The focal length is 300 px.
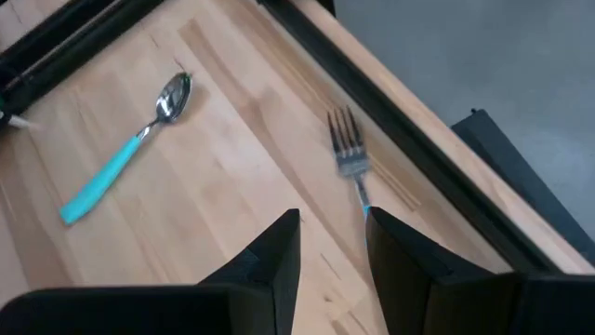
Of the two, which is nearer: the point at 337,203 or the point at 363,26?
the point at 337,203

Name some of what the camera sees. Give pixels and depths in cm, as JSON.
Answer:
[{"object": "fork", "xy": [350, 165], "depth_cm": 27.3}]

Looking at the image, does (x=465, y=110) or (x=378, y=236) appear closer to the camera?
(x=378, y=236)

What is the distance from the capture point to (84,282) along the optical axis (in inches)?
11.72

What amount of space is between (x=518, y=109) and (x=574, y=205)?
1.211 ft

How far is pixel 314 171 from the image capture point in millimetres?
281

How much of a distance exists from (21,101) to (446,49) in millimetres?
1302

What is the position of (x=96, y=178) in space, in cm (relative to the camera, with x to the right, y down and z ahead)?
(-21.9, 1.1, 31.5)

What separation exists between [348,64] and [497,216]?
0.182 metres

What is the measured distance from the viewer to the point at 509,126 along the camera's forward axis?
108.7cm

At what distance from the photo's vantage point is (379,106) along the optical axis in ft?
0.902

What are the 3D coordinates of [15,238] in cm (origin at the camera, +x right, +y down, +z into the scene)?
(-31.4, 7.7, 32.6)

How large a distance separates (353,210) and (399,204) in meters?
0.039

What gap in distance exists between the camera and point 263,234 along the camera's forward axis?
0.269ft

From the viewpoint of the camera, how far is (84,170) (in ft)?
1.087

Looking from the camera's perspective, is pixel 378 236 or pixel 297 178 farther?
pixel 297 178

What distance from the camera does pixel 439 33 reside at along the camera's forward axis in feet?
4.021

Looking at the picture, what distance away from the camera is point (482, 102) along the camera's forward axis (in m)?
1.126
